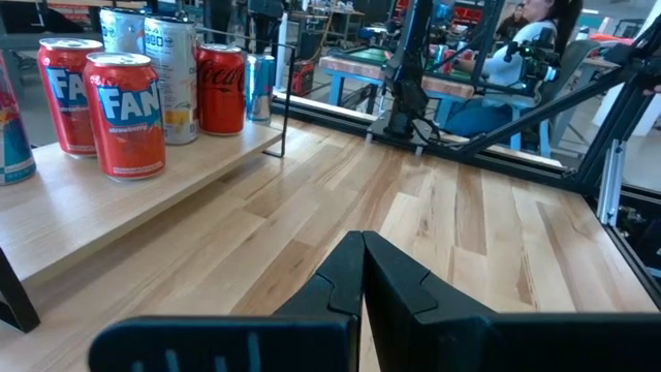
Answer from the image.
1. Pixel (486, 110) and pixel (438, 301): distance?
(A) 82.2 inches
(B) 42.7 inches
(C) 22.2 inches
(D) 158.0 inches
A
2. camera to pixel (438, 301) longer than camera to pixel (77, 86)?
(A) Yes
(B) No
B
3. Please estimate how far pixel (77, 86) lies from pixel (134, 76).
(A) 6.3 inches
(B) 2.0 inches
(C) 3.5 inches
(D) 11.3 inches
C
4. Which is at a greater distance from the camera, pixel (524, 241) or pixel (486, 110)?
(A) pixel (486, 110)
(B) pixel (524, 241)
A
